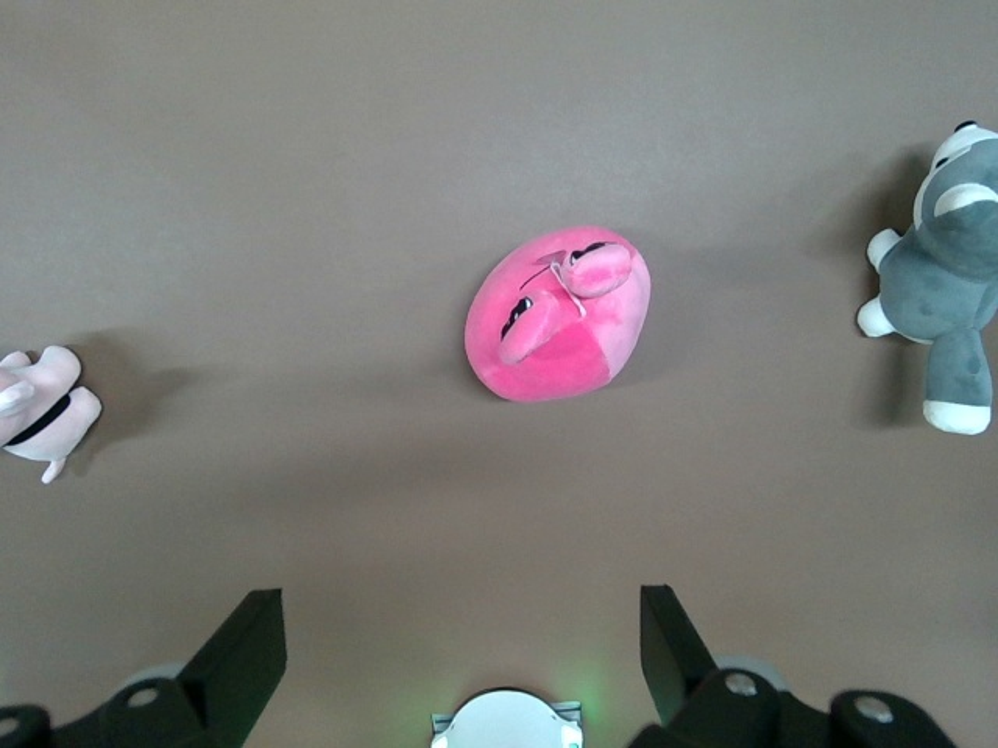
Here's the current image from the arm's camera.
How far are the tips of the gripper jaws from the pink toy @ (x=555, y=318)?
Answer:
344 mm
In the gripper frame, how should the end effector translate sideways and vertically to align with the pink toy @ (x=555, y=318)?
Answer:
57 mm to the right and 68 mm up
